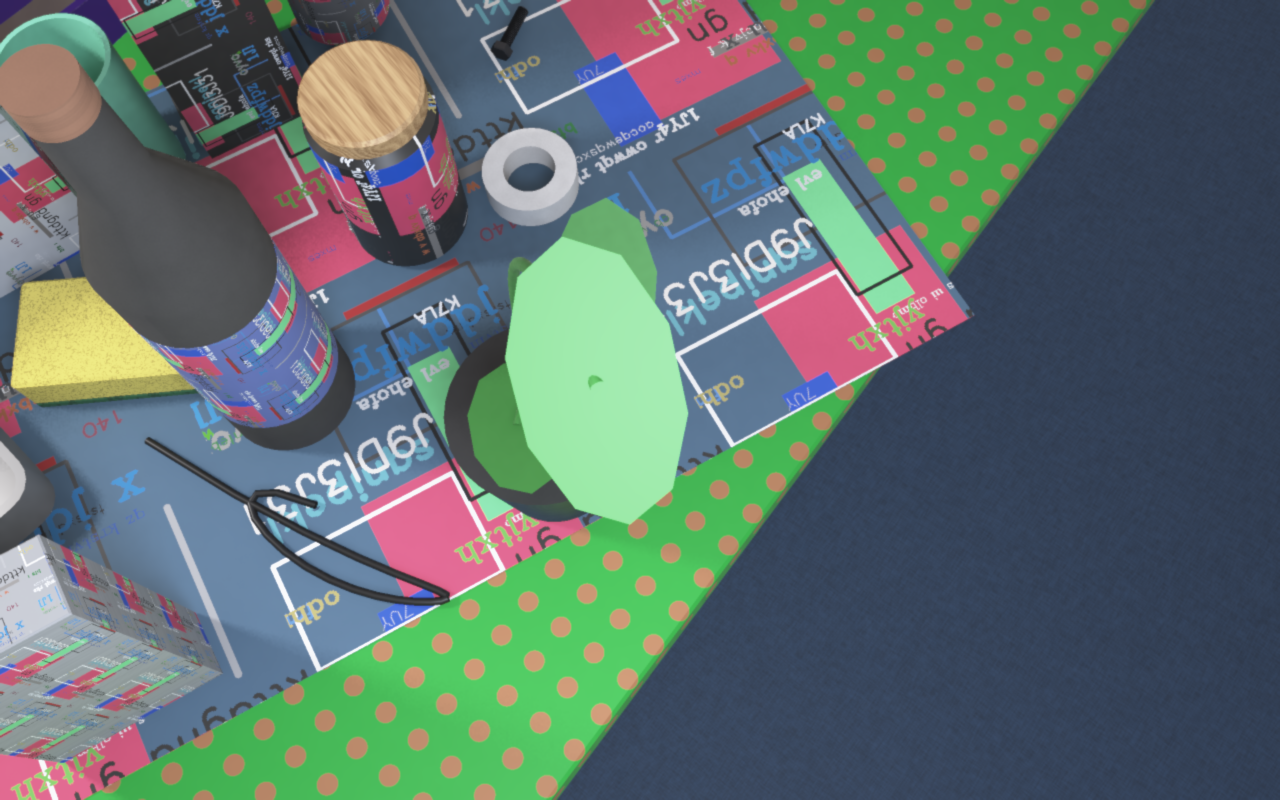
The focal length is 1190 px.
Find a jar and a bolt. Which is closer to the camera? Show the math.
Jar: pixel (384, 151), depth ~ 61.0 cm
Bolt: pixel (509, 35), depth ~ 77.3 cm
Depths: 61.0 < 77.3
Answer: jar
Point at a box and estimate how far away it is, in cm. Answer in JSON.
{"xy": [86, 652], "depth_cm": 51.8}
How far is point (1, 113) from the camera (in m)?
0.618
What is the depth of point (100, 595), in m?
0.522
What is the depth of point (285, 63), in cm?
71.8
